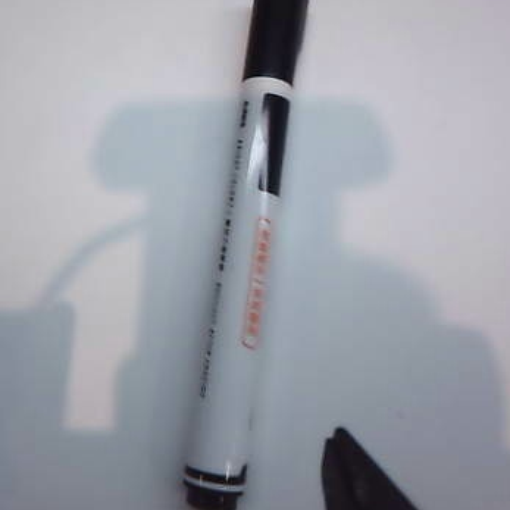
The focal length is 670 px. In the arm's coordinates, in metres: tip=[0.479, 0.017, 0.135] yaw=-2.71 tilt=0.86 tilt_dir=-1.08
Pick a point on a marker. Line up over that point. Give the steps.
Marker: at (216, 460)
Going straight down, the gripper lands at: (178, 429)
Error right in the image ≈ 0.011 m
Error up in the image ≈ -0.007 m
Image right, in the arm's axes = (cos(yaw), sin(yaw)) = (cos(-2.71), sin(-2.71)) = (-0.908, -0.418)
Image up, in the arm's axes = (-sin(yaw), cos(yaw)) = (0.418, -0.908)
Move = error right × image right + error up × image up = 0.011 × (-0.908, -0.418) + (-0.007) × (0.418, -0.908) = (-0.013, 0.002) m
Goal = tip + move = (0.479, 0.017) + (-0.013, 0.002) = (0.466, 0.019) m
Distance to move = √((-0.013)² + 0.002²) = 0.013 m
Lined up before the move (within 0.02 m)? 0.013 < 0.02, so yes
